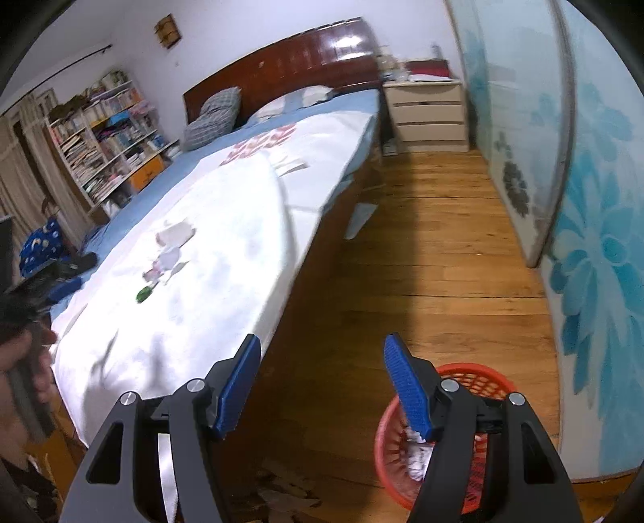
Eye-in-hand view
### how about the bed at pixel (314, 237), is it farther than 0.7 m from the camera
no

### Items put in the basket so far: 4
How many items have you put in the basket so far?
4 items

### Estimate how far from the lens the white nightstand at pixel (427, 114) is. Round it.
1.23 m

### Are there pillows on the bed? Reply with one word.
Yes

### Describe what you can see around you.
I'm in a bedroom with a large bed that has a dark, glossy wooden headboard and white and blue bedding. A pale chest of drawers stands beside the headboard, a full bookcase is on the far left, and panels with blue flowers are on the right. Near my grippers, a red basket with something crumpled and white inside sits on the wooden floor.

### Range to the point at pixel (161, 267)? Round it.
0.35 m

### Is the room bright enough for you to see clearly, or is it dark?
The room is brightly lit and easy to see.

